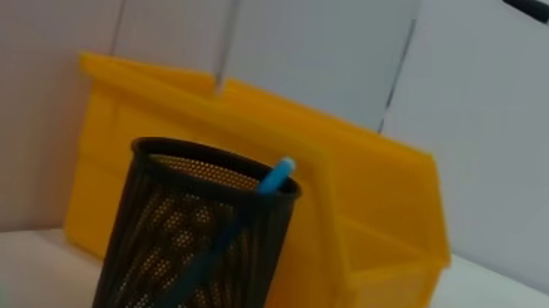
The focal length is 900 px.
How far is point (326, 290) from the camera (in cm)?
47.2
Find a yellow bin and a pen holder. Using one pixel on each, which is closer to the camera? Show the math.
Yellow bin: at (374, 212), depth: about 59.6 cm
Pen holder: at (195, 244), depth: about 40.0 cm
Comparison: 40.0 < 59.6
Closer: pen holder
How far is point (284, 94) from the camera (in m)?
0.777
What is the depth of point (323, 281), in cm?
47.2
